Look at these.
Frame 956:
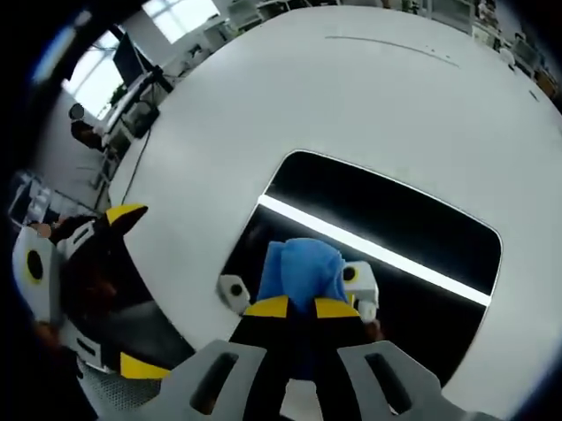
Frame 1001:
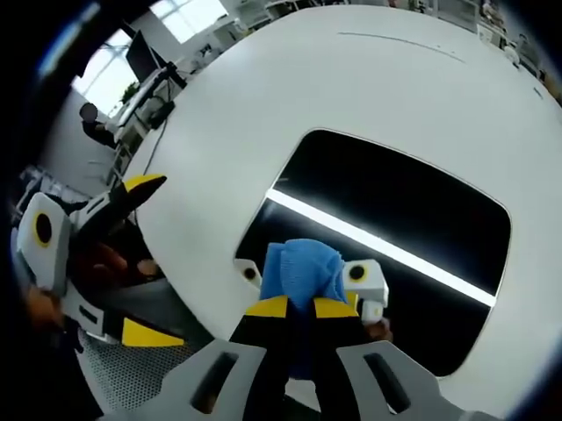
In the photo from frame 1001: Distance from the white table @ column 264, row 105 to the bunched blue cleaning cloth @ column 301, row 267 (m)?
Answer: Roughly 0.224 m.
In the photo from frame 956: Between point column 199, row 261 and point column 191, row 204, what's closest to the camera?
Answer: I'd say point column 199, row 261.
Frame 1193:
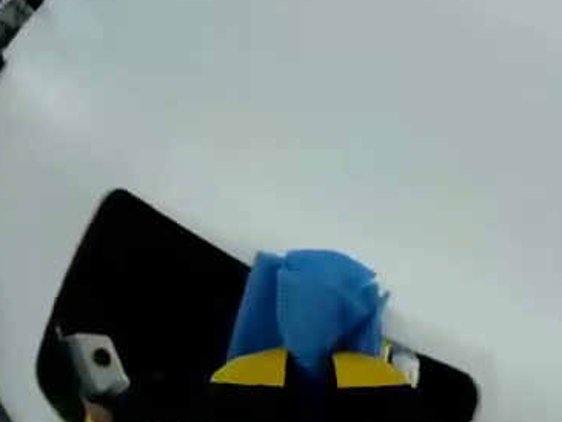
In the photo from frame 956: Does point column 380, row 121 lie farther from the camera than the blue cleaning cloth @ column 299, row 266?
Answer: yes
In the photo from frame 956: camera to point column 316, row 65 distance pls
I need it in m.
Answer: Looks like 0.232 m.
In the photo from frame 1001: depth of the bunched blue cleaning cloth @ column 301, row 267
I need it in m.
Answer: Its depth is about 0.108 m.
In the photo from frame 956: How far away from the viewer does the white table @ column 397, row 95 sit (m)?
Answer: About 0.164 m from the camera.
